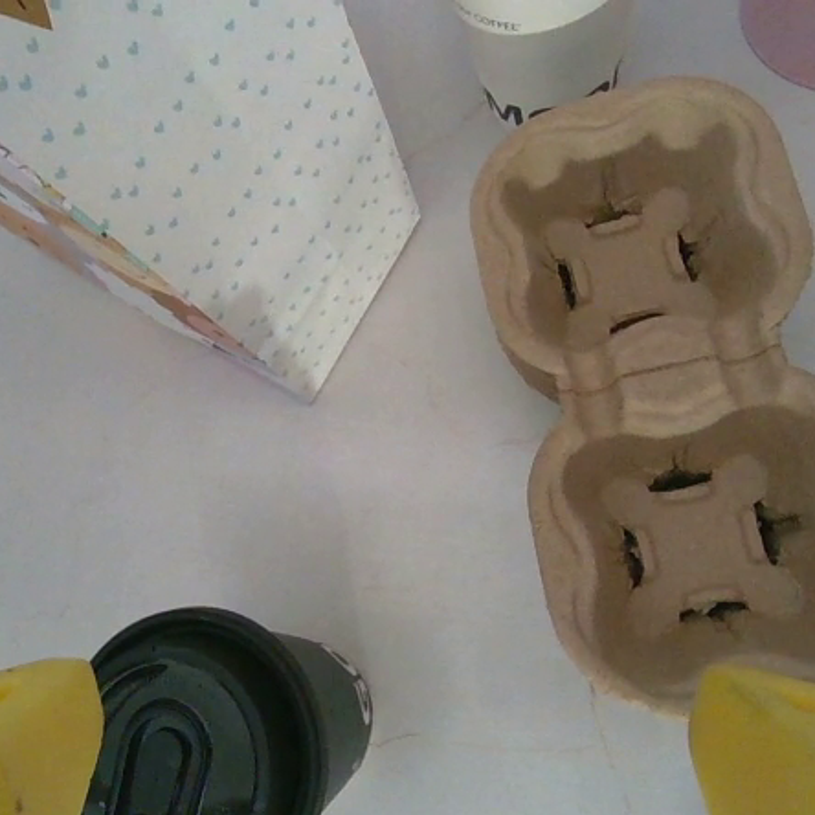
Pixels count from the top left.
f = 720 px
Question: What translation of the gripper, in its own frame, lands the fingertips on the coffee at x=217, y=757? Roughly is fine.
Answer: left: 0.05 m / down: 0.10 m / forward: 0.07 m

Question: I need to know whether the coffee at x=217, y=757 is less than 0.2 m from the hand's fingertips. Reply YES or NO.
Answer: YES

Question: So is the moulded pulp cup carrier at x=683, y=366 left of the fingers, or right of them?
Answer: right

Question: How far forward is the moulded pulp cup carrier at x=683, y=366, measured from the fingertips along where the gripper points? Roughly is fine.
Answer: 0.15 m

